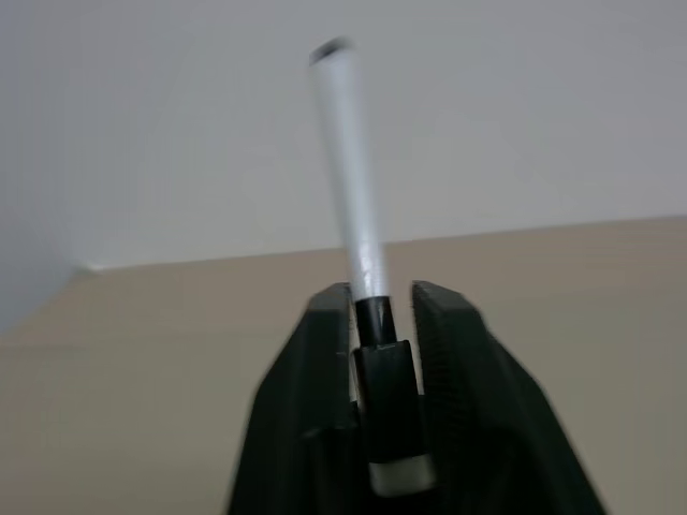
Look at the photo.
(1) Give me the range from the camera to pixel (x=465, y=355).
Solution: 6.6 cm
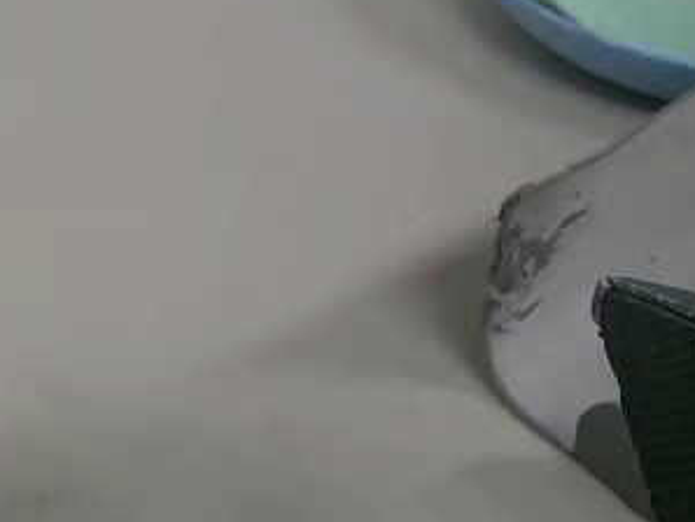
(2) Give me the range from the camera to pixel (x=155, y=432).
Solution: 21.1 cm
